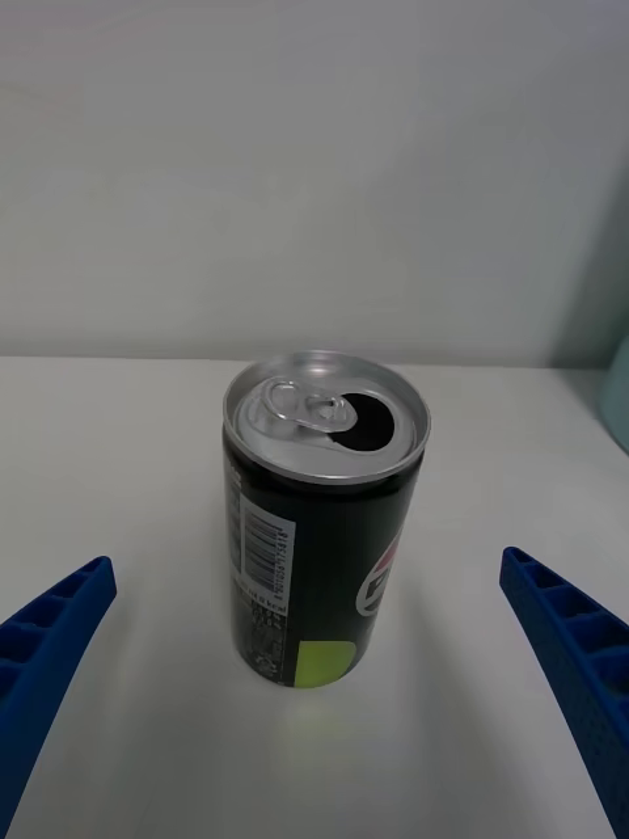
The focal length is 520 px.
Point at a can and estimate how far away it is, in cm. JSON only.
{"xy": [323, 525], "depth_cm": 11.8}
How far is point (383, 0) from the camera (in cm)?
23.2
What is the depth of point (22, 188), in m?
0.27
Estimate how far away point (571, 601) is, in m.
0.12
